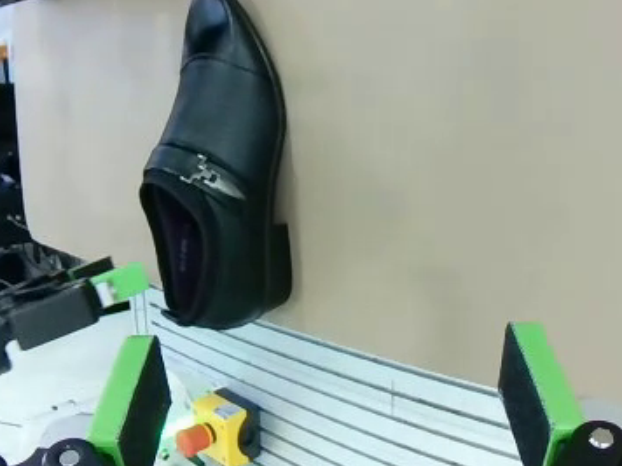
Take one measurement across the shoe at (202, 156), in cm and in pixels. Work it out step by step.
Real size: about 10.1 cm
Opposite edges: (149, 159), (280, 154)
Apparent size = sqrt((280 - 149)^2 + (159 - 154)^2) = 131 px
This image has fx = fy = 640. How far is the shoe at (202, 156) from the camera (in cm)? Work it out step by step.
Depth = focal length * real size / apparent size = 640 * 10.1 / 131 = 49.3 cm
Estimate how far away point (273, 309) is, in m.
0.530
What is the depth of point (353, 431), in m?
0.672
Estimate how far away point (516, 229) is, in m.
0.372
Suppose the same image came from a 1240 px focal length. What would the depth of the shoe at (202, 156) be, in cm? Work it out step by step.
Depth = focal length * real size / apparent size = 1240 * 10.1 / 131 = 95.6 cm
